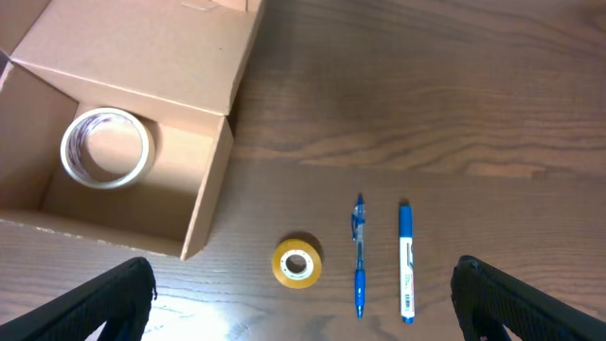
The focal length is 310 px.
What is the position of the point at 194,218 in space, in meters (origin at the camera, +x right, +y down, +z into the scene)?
(-0.085, 0.040, 0.245)

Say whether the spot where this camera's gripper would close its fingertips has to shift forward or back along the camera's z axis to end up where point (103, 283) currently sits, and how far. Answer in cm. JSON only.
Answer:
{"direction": "back", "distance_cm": 2.0}

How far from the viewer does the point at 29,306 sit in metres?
0.329

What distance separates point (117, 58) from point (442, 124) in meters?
0.389

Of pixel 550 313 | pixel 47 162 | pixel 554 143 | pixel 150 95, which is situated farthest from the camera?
pixel 554 143

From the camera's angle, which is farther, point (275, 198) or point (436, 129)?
point (436, 129)

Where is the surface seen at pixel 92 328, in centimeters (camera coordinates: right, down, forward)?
(-4.8, 3.7, 7.0)

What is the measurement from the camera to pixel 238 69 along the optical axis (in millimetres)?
288

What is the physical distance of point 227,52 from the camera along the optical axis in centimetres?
30.6

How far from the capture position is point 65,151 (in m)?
0.321

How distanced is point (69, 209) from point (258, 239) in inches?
8.42

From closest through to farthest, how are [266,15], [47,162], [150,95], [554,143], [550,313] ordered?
[550,313]
[150,95]
[47,162]
[266,15]
[554,143]

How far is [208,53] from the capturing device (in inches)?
11.88

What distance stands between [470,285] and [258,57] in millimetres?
372

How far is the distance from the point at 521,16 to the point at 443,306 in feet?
1.422

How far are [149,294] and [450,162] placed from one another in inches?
15.88

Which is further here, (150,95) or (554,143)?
(554,143)

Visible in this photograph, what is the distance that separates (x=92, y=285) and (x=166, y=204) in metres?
0.303

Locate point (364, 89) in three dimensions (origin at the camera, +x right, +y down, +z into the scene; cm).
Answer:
(8.5, -10.5, 40.9)

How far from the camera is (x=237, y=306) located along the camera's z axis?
35.5 centimetres

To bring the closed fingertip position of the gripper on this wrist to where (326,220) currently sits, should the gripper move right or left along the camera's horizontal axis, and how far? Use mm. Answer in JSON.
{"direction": "right", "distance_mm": 32}

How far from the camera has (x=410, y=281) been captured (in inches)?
14.50

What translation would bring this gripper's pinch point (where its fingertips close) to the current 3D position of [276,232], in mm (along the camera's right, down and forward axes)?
(-29, 42, 276)

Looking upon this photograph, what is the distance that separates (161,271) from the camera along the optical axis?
349 millimetres

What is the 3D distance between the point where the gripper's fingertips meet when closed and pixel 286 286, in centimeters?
28.9

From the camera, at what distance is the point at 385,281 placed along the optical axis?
1.243ft

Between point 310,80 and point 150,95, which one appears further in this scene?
point 310,80
